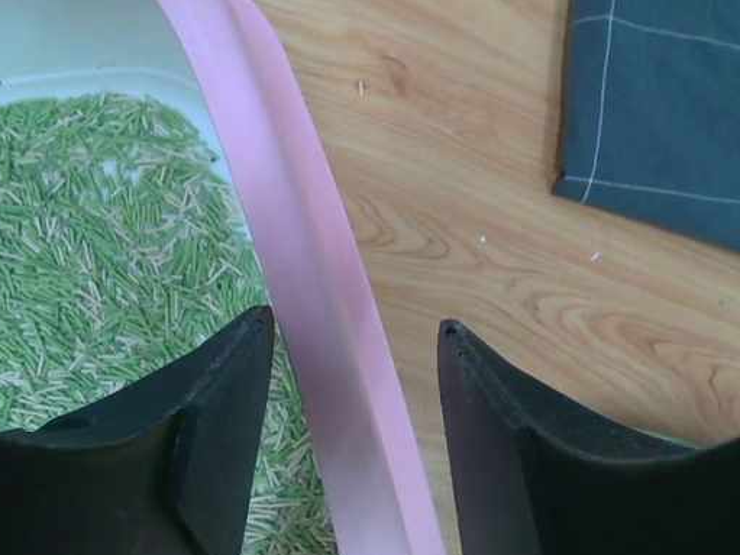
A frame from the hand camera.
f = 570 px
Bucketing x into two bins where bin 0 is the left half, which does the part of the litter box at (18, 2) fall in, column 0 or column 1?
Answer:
column 0
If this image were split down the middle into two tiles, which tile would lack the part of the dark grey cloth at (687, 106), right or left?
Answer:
left
